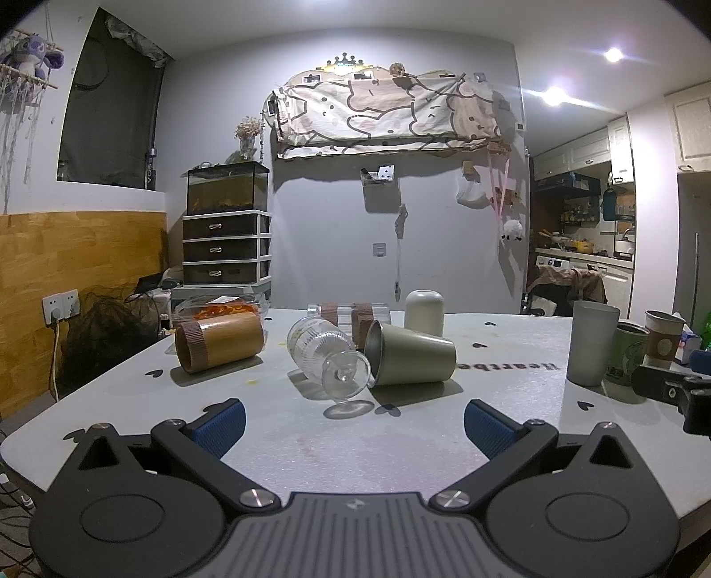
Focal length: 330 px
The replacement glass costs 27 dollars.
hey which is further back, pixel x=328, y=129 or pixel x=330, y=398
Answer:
pixel x=328, y=129
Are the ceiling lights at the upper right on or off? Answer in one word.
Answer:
On
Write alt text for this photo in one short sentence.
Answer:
A black gripper faces a white table with several cups, some lying on their sides, in a home with a kitchen behind.
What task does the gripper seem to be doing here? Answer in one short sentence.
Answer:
It seems to be getting ready to pick up or handle cups on a table.
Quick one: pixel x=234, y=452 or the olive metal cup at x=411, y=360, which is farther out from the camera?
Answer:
the olive metal cup at x=411, y=360
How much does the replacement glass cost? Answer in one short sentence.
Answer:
The replacement glass costs 27 dollars.
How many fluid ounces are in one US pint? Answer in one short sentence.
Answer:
There are 16 fluid ounces in one US pint.
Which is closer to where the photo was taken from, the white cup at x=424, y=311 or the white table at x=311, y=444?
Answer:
the white table
